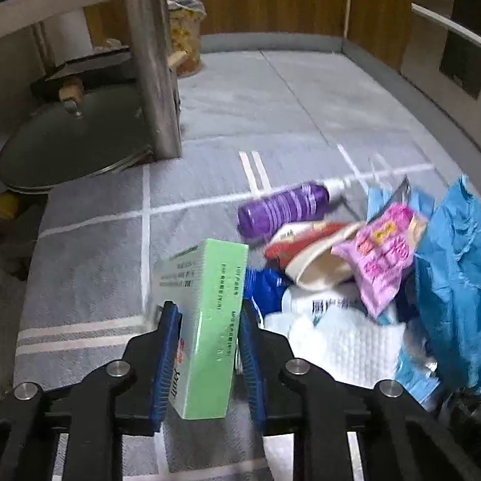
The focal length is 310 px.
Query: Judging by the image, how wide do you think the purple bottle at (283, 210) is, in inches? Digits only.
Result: 1.2
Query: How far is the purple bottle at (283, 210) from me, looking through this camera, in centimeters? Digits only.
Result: 26.7
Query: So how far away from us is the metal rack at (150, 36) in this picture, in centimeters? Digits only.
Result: 24.6
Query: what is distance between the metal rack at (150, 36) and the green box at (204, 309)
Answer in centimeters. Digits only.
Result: 26.5
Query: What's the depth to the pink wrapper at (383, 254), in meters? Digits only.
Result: 0.185
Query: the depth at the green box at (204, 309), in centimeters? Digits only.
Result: 11.1
